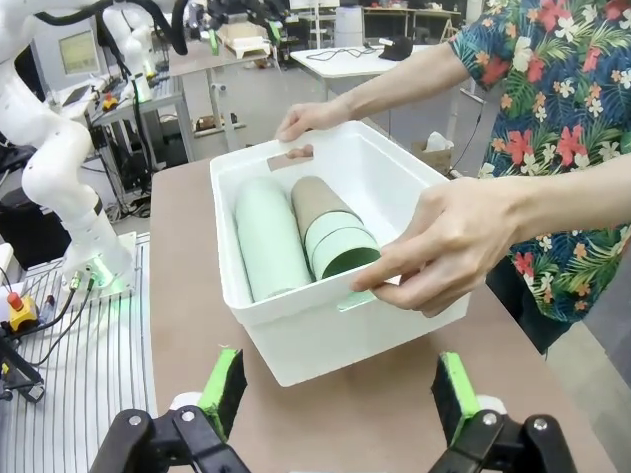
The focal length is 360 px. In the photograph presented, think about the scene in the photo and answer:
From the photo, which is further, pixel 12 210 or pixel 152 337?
pixel 12 210

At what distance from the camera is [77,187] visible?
0.684m

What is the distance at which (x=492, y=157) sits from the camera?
0.652m

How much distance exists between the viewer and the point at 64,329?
2.412 feet

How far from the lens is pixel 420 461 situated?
394 millimetres

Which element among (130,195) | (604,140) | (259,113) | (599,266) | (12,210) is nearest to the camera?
(604,140)

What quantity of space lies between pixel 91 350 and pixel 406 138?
289.2cm

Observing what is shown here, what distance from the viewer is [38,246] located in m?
1.853

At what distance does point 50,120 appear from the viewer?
1.946 feet

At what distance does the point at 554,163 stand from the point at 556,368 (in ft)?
4.383

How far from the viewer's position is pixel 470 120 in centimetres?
337.0

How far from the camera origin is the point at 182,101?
209.8cm

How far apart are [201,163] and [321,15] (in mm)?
5123

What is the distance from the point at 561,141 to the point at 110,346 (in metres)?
0.988

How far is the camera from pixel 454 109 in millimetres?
2368

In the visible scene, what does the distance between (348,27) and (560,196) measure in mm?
5087

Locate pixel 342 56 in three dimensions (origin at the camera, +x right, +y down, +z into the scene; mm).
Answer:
(160, -1073, 1947)

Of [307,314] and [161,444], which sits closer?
[161,444]

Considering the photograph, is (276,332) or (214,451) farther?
(276,332)

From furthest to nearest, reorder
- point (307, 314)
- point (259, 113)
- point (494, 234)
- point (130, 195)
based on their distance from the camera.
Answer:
point (259, 113) > point (130, 195) > point (307, 314) > point (494, 234)

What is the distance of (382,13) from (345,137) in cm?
674.6

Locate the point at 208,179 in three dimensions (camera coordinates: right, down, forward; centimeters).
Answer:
(-29.1, -15.6, 93.7)

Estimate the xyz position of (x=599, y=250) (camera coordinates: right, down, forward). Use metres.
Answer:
(0.482, 0.019, 0.472)
